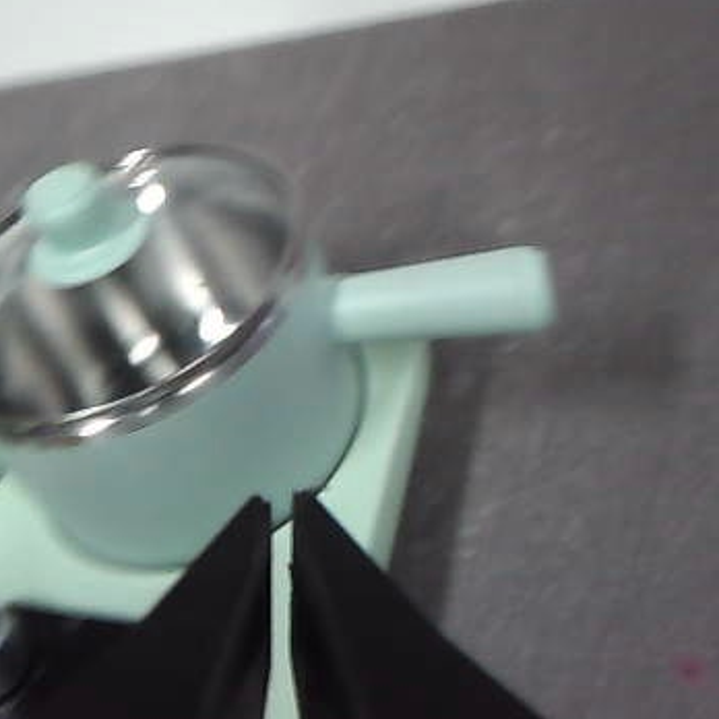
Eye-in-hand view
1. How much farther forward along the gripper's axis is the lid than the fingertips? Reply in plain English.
Something like 0.218m.
